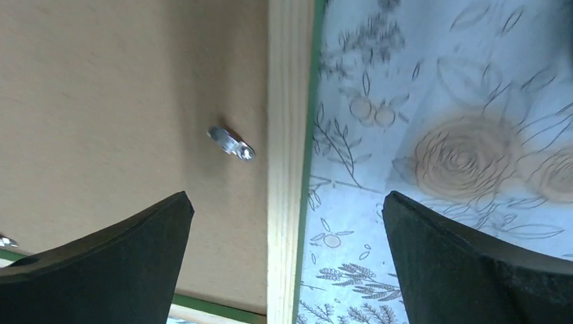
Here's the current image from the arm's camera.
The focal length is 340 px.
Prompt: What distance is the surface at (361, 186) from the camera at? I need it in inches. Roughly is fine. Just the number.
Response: 6

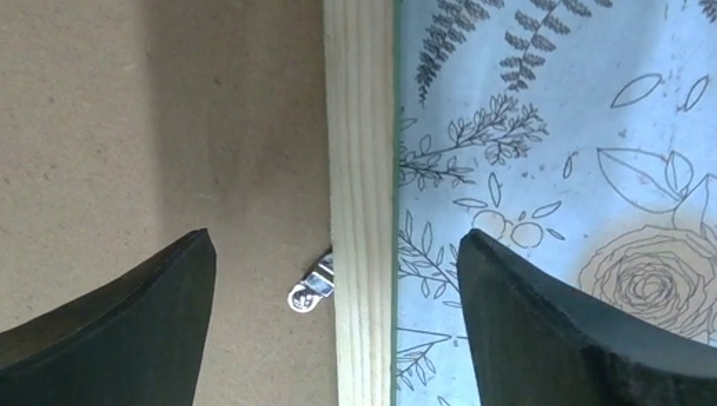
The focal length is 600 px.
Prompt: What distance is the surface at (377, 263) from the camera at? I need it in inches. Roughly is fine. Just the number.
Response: 6

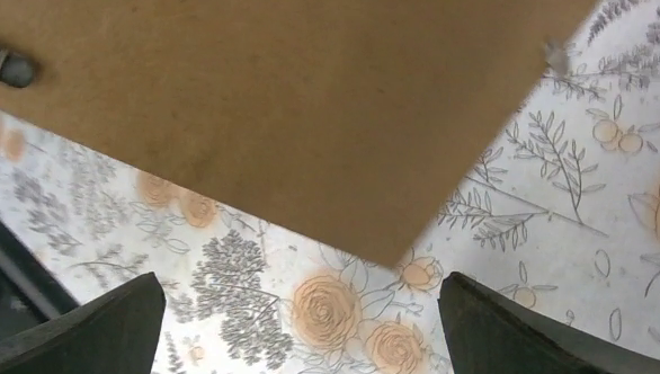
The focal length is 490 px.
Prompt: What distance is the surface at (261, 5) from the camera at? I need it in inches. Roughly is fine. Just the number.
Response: 5

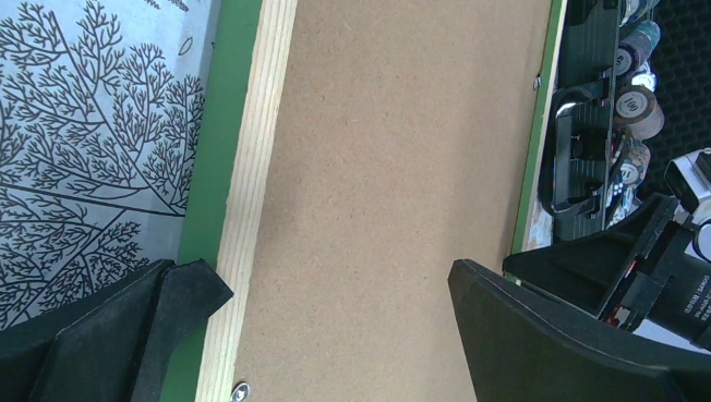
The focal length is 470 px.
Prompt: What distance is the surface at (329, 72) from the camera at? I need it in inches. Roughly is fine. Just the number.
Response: 7

